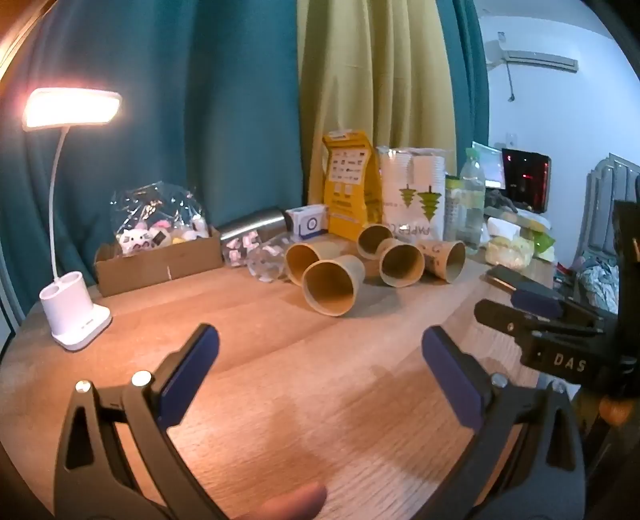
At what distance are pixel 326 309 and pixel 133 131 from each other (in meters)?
0.497

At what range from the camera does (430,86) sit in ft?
2.303

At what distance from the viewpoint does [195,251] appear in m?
0.417

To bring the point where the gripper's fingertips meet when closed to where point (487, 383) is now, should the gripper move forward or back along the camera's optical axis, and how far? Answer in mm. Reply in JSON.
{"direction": "back", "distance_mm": 72}

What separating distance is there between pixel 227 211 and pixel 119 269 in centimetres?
26.8

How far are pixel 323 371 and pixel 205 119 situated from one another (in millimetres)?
502

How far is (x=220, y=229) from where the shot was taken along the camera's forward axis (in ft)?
1.578

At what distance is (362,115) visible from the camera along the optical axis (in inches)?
24.96

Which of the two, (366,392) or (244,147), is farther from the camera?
(244,147)

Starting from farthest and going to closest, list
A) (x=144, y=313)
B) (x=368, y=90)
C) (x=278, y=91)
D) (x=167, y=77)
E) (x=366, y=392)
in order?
1. (x=368, y=90)
2. (x=278, y=91)
3. (x=167, y=77)
4. (x=144, y=313)
5. (x=366, y=392)

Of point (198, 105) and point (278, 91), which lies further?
point (278, 91)

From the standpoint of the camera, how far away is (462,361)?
73 mm

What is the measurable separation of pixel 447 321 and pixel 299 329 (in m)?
0.194

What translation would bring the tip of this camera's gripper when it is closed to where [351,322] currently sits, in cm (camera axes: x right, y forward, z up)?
(4.2, 16.9, -4.3)

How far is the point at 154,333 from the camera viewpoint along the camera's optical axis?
0.837 ft

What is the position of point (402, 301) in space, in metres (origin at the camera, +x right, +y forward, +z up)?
(0.123, 0.340, -0.059)

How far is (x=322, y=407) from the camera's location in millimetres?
181

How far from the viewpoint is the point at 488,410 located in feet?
0.173

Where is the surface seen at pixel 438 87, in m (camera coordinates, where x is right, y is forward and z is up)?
(0.486, 0.715, 0.699)

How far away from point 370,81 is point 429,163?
1.235 feet

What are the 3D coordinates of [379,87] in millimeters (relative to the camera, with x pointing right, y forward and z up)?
(193, 617, 549)

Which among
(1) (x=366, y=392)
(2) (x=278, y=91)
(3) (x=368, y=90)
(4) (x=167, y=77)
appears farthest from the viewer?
(3) (x=368, y=90)

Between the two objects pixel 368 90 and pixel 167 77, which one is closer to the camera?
pixel 167 77

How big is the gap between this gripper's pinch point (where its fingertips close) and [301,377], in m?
0.114

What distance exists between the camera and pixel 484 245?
1.637 feet

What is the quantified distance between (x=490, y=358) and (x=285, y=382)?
22.6 centimetres

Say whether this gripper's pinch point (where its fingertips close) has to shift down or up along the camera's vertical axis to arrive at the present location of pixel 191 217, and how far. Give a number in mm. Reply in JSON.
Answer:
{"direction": "up", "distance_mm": 124}
